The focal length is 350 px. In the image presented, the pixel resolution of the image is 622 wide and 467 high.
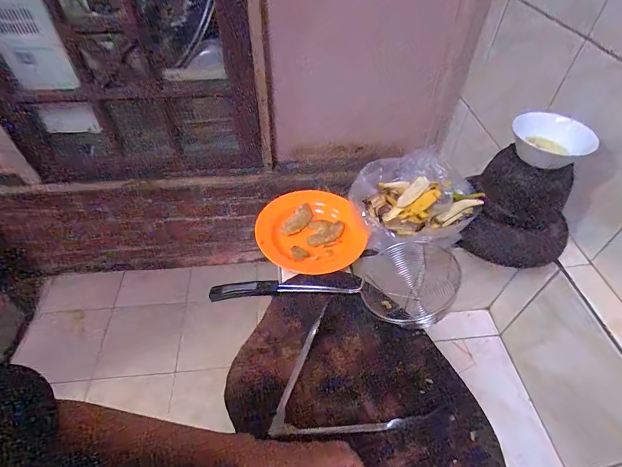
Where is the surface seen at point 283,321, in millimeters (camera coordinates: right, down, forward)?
(-43, 137, 552)

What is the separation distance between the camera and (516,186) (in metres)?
0.622

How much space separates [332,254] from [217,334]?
40.84 inches

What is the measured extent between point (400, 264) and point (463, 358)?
14.76 inches

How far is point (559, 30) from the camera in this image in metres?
0.890

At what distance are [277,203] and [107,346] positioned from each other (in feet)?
3.883

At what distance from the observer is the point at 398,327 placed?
54.0cm

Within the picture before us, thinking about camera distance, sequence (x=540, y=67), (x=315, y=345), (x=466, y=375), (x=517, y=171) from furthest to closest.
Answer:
(x=540, y=67) → (x=466, y=375) → (x=517, y=171) → (x=315, y=345)

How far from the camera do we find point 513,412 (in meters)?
0.734

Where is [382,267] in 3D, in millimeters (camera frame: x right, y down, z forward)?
(141, 67, 698)

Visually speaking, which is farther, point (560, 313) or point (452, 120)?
point (452, 120)

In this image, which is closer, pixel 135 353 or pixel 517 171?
pixel 517 171

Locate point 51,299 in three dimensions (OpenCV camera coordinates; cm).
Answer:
(-100.3, 25.5, 136.8)

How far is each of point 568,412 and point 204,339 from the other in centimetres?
126.7

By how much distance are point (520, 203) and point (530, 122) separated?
0.143 m

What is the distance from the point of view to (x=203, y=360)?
1504 millimetres

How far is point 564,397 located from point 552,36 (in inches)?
33.91

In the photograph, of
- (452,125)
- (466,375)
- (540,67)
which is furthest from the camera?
(452,125)

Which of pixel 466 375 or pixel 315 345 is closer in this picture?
pixel 315 345

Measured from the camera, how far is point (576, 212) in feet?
2.265

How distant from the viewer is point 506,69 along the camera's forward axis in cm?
100.4

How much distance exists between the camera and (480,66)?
104.7 cm

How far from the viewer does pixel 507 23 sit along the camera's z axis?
3.031 feet
